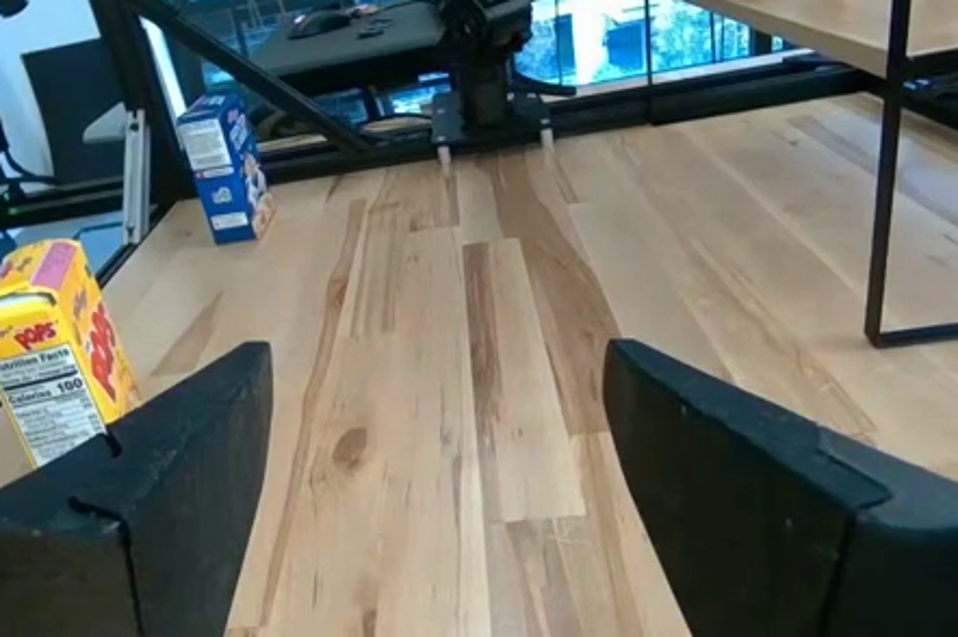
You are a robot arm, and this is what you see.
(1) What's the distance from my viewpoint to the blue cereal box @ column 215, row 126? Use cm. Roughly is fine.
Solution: 60 cm.
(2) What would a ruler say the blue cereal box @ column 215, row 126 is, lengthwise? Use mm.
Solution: 134 mm.
